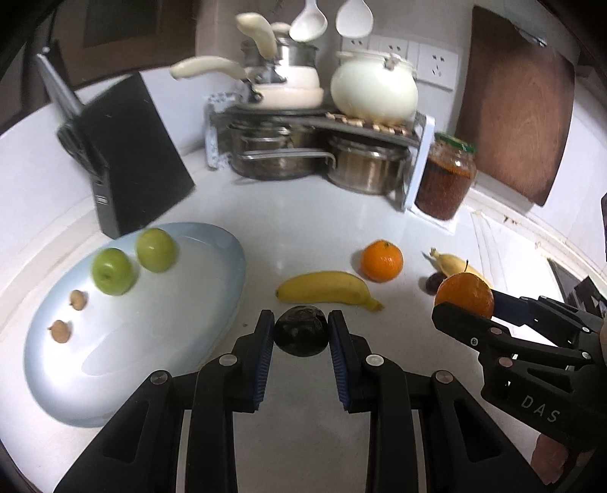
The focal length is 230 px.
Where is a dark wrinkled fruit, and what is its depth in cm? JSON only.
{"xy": [300, 332], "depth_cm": 10.6}
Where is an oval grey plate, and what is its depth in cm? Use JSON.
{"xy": [167, 324], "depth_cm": 18.8}
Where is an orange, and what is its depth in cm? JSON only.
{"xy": [382, 257], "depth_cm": 23.1}
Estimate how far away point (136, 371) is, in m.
0.147
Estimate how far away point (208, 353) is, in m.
0.153
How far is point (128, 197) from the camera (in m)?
0.249
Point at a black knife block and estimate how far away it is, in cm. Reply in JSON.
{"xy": [118, 139], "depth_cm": 19.7}
